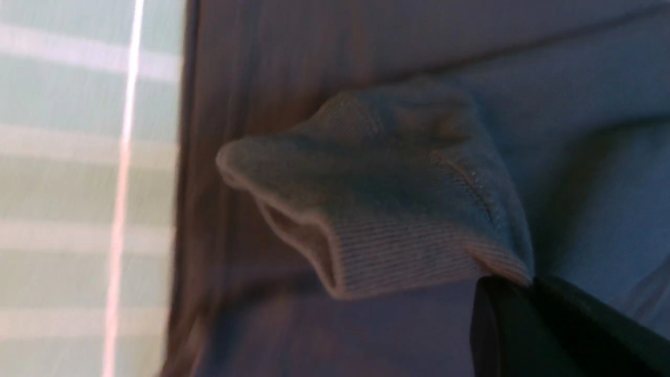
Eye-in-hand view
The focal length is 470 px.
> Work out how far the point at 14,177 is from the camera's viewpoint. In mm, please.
177 mm.
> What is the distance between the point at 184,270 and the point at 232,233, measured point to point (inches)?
Somewhere around 1.0 in.
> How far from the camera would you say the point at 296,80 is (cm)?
Approximately 21.3 cm.
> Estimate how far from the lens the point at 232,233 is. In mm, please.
Looks like 214 mm.
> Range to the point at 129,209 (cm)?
Somewhere near 19.5 cm.
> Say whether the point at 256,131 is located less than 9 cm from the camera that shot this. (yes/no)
no
